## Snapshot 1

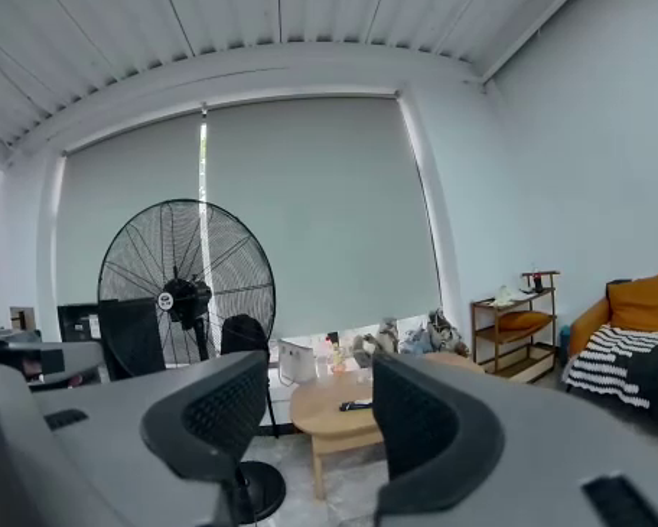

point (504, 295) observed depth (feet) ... 4.2
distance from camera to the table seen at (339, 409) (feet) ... 2.9
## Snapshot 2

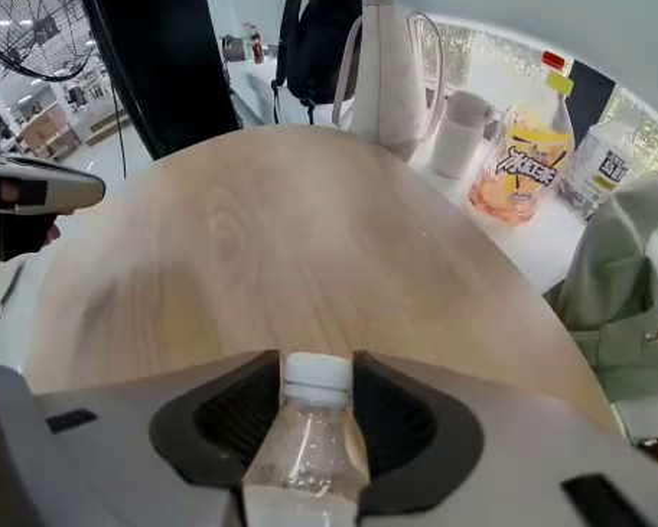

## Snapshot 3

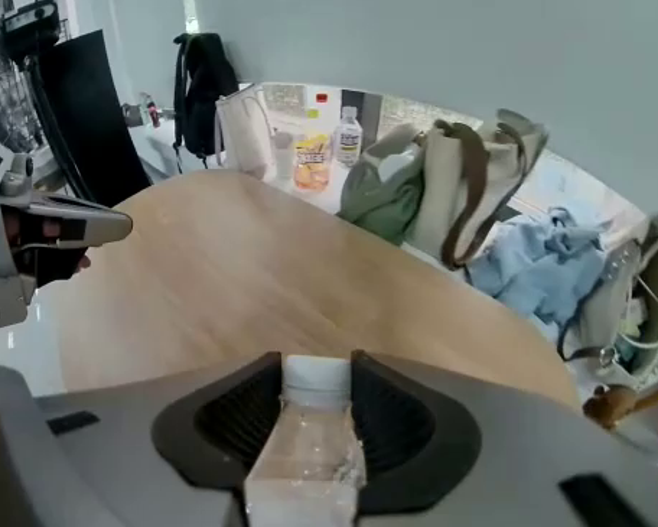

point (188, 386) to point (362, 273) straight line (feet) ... 0.9
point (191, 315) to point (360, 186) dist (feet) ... 1.1
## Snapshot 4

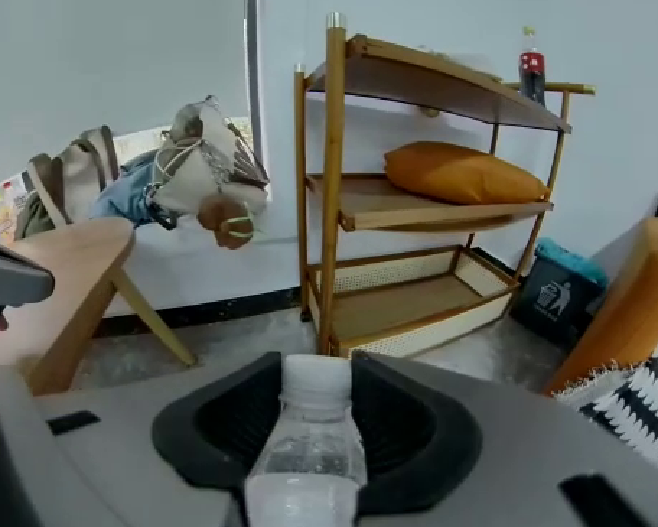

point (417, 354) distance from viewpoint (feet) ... 1.9
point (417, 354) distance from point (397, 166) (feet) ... 1.6
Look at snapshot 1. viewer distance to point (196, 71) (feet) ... 3.8
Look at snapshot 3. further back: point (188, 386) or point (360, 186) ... point (360, 186)
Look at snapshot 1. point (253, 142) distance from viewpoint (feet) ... 4.8
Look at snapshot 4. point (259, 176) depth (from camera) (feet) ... 1.6
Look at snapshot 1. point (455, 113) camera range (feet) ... 4.9
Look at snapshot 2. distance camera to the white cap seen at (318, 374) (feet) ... 0.3
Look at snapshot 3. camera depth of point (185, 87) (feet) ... 1.9
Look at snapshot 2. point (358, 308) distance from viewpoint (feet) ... 0.5
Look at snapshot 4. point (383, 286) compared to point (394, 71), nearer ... point (394, 71)
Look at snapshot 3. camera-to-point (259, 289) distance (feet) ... 0.9
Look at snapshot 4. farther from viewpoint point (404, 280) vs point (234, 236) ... point (404, 280)
